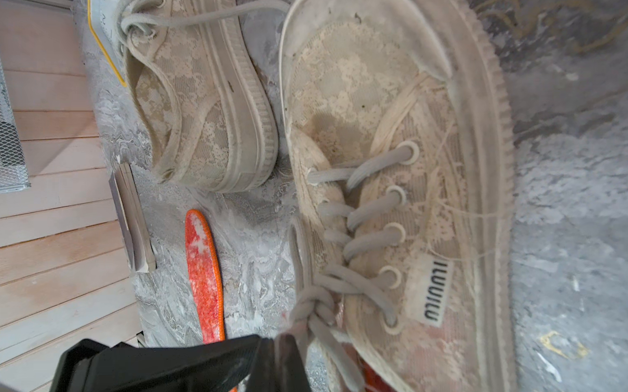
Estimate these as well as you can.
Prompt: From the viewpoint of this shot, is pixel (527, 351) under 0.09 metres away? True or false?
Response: false

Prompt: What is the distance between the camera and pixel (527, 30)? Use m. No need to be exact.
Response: 0.13 metres

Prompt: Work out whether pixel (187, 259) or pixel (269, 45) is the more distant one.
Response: pixel (187, 259)

